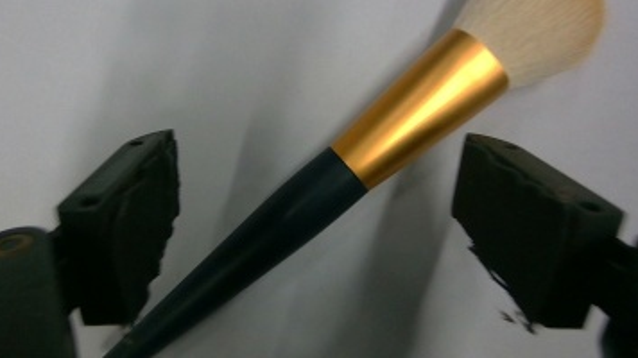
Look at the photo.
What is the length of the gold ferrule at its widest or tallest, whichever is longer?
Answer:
approx. 1.8 in
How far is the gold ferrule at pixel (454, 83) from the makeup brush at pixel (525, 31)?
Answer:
approx. 0.8 in
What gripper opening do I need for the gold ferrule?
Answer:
approx. 0.7 in
